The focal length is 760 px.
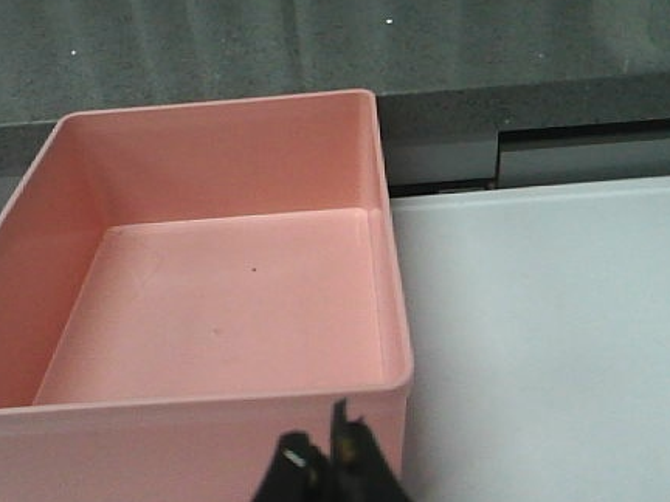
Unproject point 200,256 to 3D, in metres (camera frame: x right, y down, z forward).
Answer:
(-0.104, 0.004, 0.589)

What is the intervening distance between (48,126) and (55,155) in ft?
0.194

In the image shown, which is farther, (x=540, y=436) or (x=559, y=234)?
(x=559, y=234)

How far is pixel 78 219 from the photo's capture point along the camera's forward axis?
1.885ft

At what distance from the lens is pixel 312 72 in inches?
25.27

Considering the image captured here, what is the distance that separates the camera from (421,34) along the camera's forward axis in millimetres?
688

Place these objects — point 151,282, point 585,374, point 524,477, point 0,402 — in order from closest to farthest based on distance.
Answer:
1. point 524,477
2. point 0,402
3. point 585,374
4. point 151,282

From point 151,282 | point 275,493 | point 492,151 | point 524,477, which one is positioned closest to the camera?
point 275,493

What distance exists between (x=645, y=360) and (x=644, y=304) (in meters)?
0.055

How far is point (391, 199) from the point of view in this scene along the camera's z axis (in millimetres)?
643

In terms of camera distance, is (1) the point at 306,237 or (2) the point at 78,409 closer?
(2) the point at 78,409

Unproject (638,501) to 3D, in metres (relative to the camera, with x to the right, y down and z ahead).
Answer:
(0.153, 0.127, 0.390)

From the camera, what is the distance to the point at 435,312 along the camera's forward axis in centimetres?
52.0

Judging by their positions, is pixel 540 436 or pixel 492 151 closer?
pixel 540 436

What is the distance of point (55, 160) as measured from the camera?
0.549m

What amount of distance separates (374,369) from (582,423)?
12.5cm

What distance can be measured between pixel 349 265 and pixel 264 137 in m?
0.121

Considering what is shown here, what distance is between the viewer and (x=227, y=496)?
37.3cm

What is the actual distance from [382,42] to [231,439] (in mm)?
440

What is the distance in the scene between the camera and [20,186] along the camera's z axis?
1.631 ft

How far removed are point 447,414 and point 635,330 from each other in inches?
5.58

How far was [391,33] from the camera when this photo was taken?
2.287 ft

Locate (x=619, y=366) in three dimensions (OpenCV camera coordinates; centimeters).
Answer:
(17.2, 7.0, 46.8)
